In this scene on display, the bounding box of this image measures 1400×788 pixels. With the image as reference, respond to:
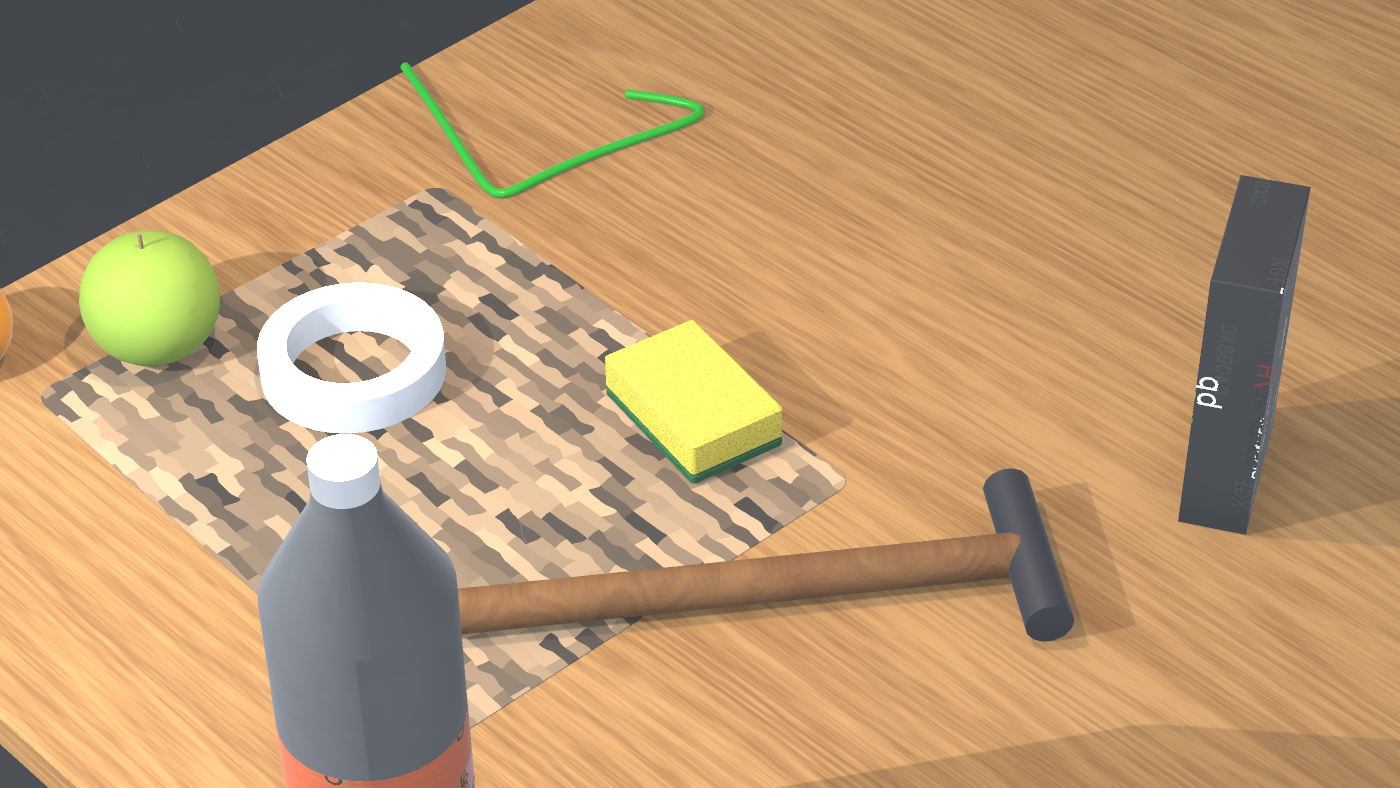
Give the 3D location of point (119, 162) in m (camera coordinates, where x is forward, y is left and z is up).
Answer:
(3.053, 0.596, 0.238)

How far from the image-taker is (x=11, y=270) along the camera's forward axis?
9.581 feet

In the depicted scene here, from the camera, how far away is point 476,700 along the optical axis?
157.6 cm

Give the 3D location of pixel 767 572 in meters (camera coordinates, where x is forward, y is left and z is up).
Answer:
(1.612, -0.037, -0.097)

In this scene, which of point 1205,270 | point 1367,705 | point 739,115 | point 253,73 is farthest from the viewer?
point 253,73

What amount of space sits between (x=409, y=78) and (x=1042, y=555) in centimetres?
61.8

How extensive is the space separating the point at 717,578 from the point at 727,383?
154mm

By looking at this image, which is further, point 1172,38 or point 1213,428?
point 1172,38

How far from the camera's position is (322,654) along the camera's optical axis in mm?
1279

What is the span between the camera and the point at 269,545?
1.666 m

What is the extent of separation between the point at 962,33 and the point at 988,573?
542 millimetres

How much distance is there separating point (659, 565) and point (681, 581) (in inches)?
1.81

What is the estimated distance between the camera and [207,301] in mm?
1754

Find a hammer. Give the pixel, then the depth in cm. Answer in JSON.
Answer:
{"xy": [804, 576], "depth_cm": 161.3}

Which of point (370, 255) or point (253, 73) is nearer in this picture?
point (370, 255)

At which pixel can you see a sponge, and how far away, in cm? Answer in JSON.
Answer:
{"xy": [693, 401], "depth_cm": 170.9}

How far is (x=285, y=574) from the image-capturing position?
1285 millimetres

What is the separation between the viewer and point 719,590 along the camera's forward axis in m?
1.608

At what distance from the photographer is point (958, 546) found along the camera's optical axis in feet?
5.329
